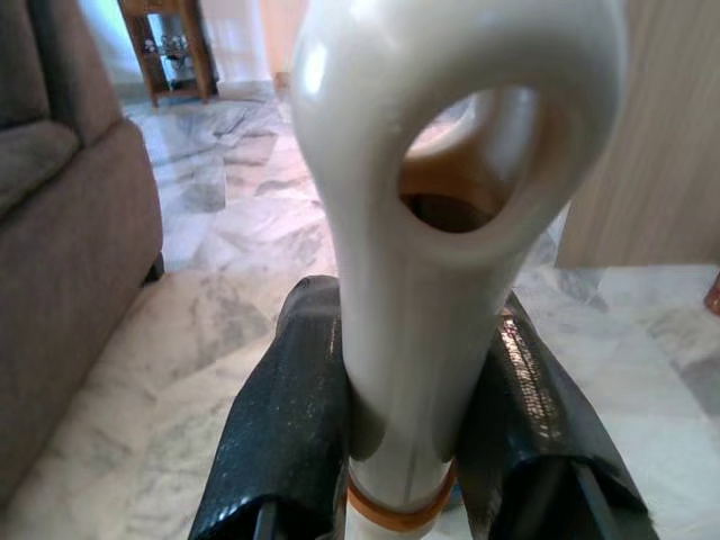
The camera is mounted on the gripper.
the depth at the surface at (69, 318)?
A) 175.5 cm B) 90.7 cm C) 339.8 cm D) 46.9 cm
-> B
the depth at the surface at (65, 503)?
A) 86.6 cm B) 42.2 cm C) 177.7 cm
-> A
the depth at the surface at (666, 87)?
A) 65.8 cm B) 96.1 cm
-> B
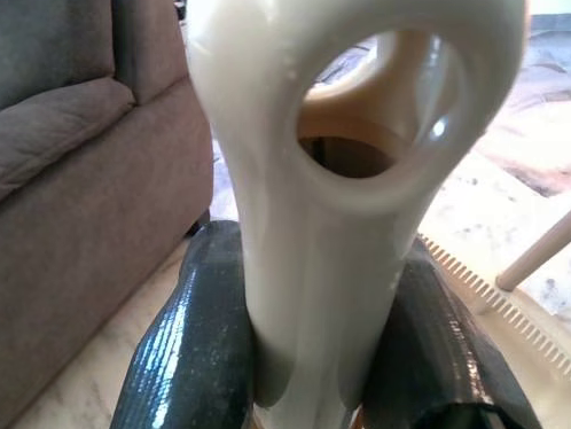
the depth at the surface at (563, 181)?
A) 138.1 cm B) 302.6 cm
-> A
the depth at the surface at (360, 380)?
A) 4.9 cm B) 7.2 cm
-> B
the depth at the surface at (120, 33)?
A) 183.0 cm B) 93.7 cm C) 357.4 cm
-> B
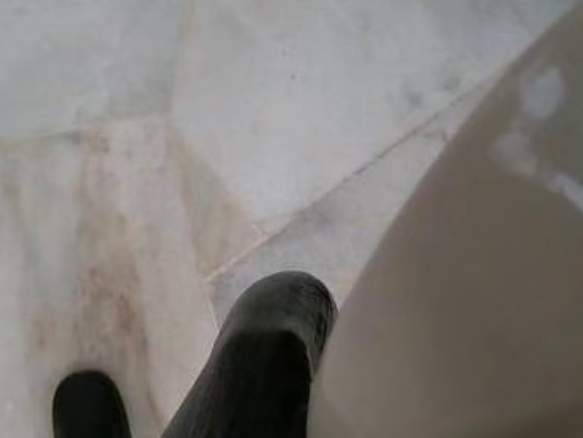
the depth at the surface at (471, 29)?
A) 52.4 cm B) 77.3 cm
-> B
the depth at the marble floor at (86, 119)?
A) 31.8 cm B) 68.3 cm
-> B
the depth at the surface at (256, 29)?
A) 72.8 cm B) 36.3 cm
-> A
